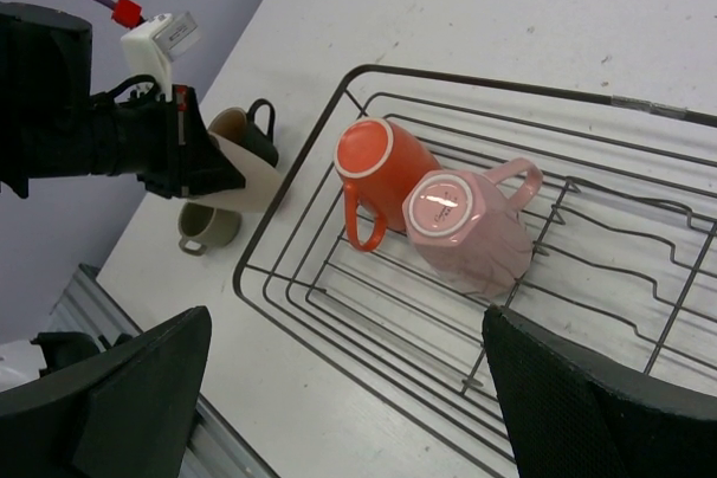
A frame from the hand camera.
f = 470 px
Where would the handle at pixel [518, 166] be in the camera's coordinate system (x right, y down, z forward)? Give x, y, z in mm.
130, -62, 352
